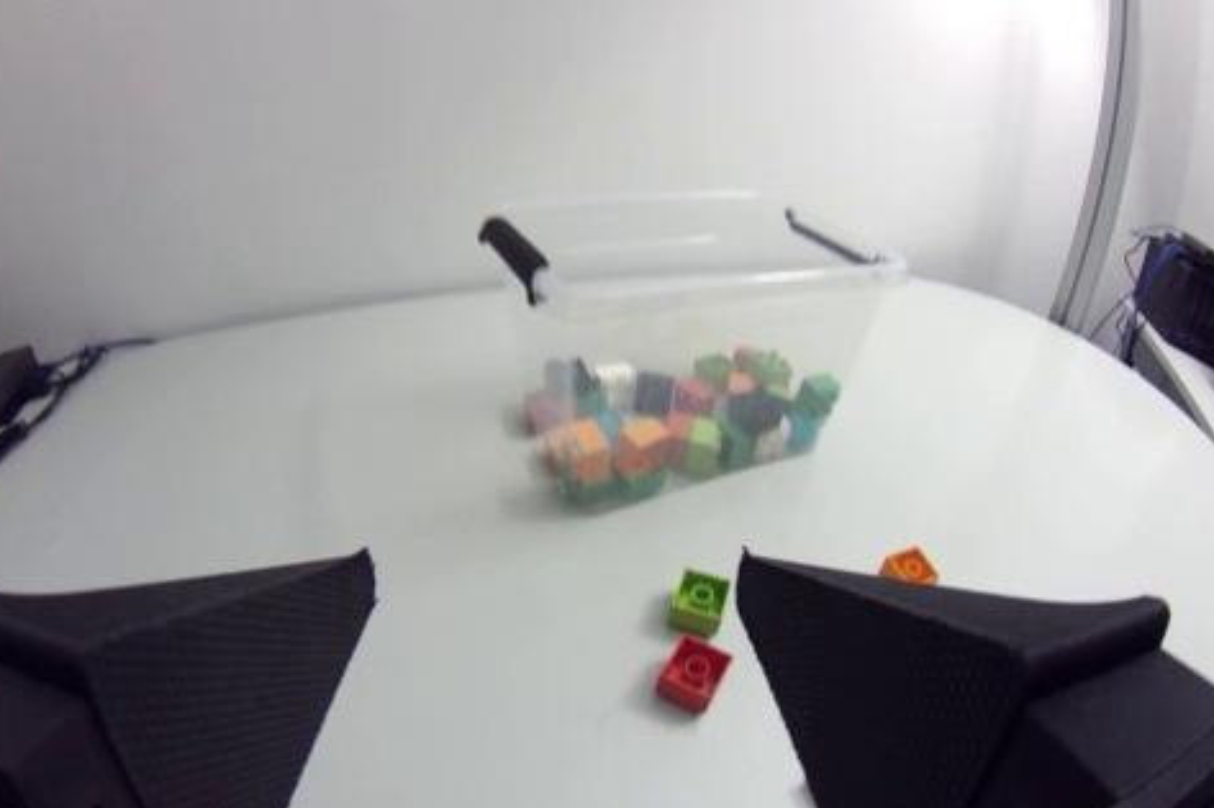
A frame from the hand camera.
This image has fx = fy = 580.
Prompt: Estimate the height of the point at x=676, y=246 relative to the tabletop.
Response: 135 millimeters

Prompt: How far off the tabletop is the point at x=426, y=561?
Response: 0 millimeters

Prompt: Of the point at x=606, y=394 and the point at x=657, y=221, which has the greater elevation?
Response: the point at x=657, y=221

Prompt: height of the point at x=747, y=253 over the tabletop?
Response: 125 millimeters

